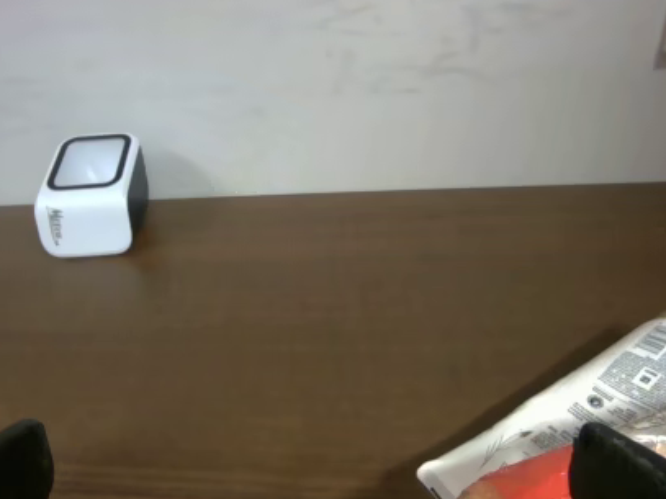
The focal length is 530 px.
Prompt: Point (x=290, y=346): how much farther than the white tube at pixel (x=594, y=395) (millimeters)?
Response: 102 mm

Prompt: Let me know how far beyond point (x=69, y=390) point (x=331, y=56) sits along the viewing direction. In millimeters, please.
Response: 212 mm

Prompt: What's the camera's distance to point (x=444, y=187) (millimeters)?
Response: 634 mm

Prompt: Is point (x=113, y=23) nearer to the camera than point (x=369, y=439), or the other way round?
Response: point (x=369, y=439)

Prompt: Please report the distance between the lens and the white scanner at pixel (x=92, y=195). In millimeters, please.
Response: 494 mm

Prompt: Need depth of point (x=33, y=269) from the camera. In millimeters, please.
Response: 498 mm

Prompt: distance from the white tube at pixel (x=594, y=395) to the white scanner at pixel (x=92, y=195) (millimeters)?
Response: 442 mm

